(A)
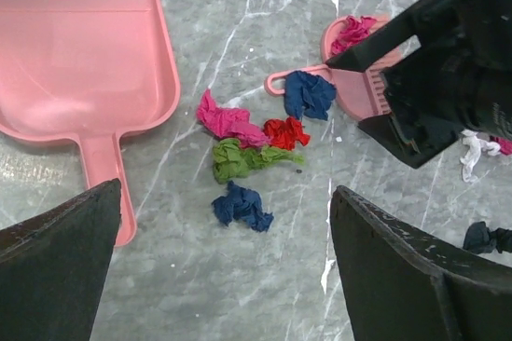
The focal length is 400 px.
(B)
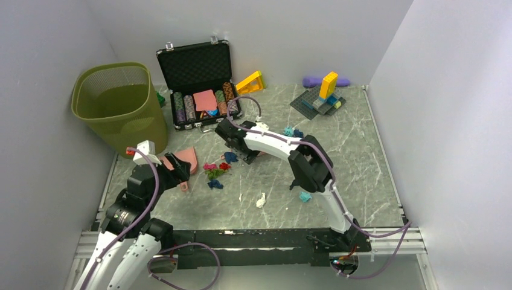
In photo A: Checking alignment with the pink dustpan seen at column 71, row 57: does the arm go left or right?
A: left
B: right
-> A
